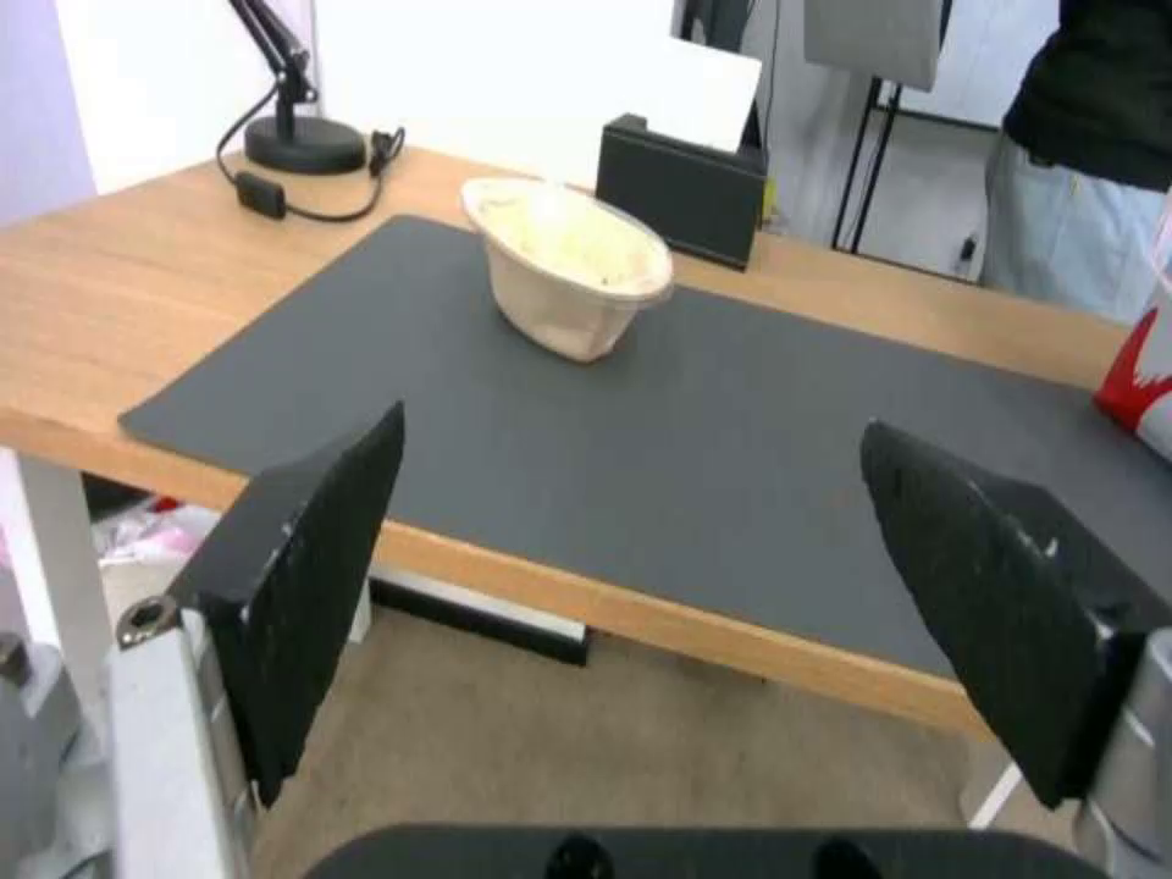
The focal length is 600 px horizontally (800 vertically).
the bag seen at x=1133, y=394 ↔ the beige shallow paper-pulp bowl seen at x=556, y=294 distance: 0.54 m
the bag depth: 0.54 m
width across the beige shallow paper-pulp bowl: 0.14 m
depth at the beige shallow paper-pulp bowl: 0.44 m
